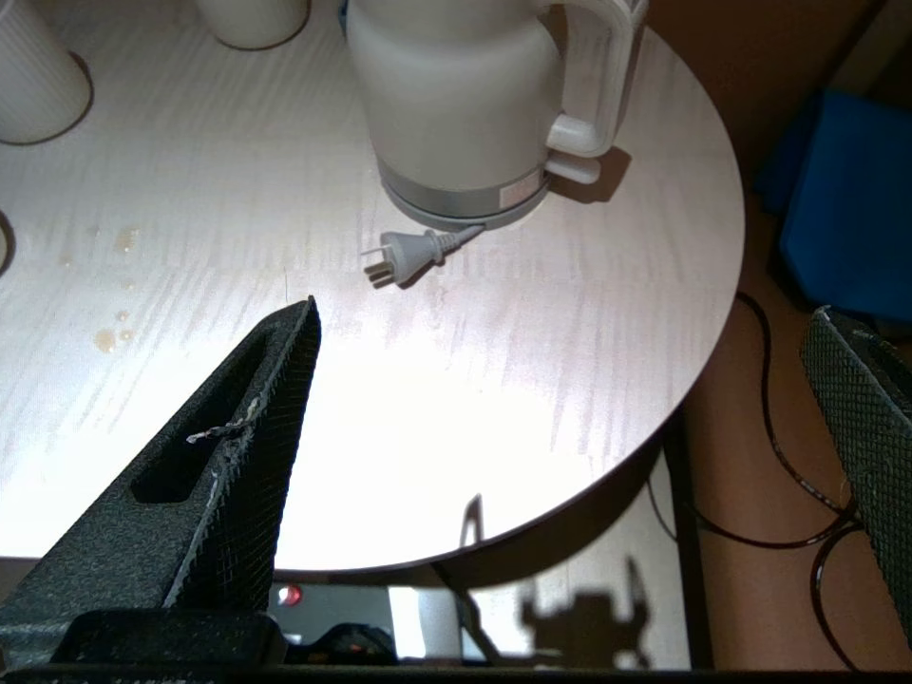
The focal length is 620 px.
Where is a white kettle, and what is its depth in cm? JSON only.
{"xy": [455, 58], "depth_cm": 32.8}
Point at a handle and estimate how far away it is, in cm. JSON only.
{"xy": [581, 139], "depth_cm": 39.6}
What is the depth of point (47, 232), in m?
0.469
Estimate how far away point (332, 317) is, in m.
0.433
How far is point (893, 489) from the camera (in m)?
0.090
